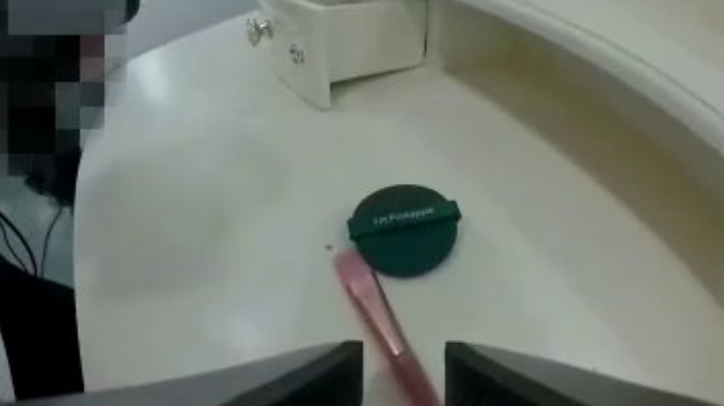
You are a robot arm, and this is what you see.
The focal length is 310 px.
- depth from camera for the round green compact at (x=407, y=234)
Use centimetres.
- Approximately 15.4 centimetres
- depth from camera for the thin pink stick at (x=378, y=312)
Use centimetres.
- Approximately 13.4 centimetres
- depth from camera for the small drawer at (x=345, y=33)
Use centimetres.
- Approximately 20.7 centimetres
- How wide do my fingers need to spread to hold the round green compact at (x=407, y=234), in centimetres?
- Approximately 5.4 centimetres
